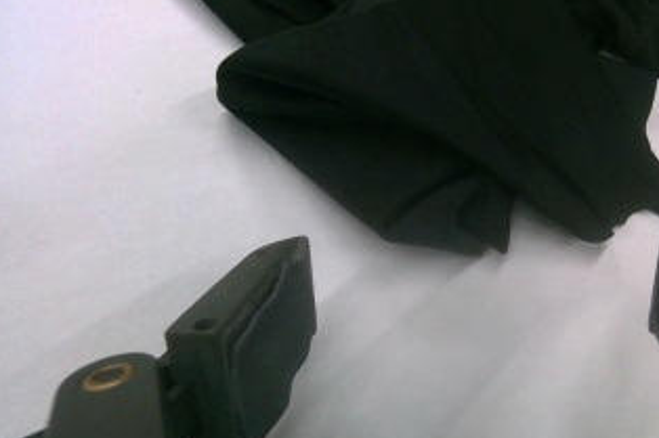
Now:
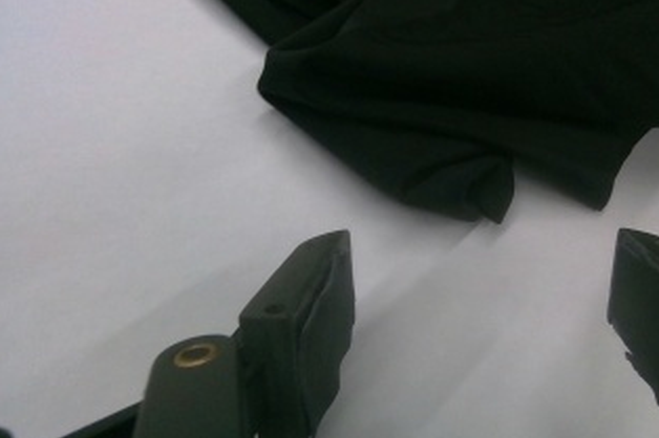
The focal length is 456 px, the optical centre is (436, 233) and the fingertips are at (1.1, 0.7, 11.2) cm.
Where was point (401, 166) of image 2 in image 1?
[383, 198]
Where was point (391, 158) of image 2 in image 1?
[375, 182]
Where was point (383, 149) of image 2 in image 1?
[365, 172]
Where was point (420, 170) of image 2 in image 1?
[404, 203]
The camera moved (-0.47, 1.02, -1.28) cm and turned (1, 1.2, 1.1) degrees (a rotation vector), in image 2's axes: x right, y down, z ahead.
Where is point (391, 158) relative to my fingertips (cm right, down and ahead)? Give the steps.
Same point in image 1: (375, 182)
Lens distortion: small
Corrected for the turn = (375, 182) rotated by (-1, -1.2, -1.1) degrees = (364, 191)
Parallax in y = 191 - 158 = 33 px
Pixels from centre = 191 - 233 = -42 px
Depth = (focal length * move down - pixels from centre * move ahead) / parallax = (456 * 1.02 - (-42) * (-1.28)) / 33 = (465.12 - 53.76) / 33 = 411.36 / 33 = 12.5 cm
Right of the camera = (x - centre x) * depth / focal length = (391 - 436) * 12.5 / 456 = -1.2 cm
Down from the camera = (y - centre y) * depth / focal length = (158 - 233) * 12.5 / 456 = -2.1 cm
Offset = (right, down, depth) - fingertips = (-1.2, -2.1, 12.5) - (1.1, 0.7, 11.2) = (-2.3, -2.8, 1.3) cm
If I closed now, would that point be between the fingertips? no
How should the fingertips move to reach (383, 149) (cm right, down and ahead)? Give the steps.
Same point in image 1: (365, 172)
Lens distortion: small
Corrected for the turn = (365, 172) rotated by (-1, -1.2, -1.1) degrees = (354, 181)
Parallax in y = 181 - 149 = 32 px
Pixels from centre = 181 - 233 = -52 px
Depth = (focal length * move down - pixels from centre * move ahead) / parallax = (456 * 1.02 - (-52) * (-1.28)) / 32 = (465.12 - 66.56) / 32 = 398.56 / 32 = 12.5 cm
Right of the camera = (x - centre x) * depth / focal length = (383 - 436) * 12.5 / 456 = -1.5 cm
Down from the camera = (y - centre y) * depth / focal length = (149 - 233) * 12.5 / 456 = -2.3 cm
Offset = (right, down, depth) - fingertips = (-1.5, -2.3, 12.5) - (1.1, 0.7, 11.2) = (-2.6, -3.0, 1.3) cm
If I closed now, would that point be between the fingertips? no
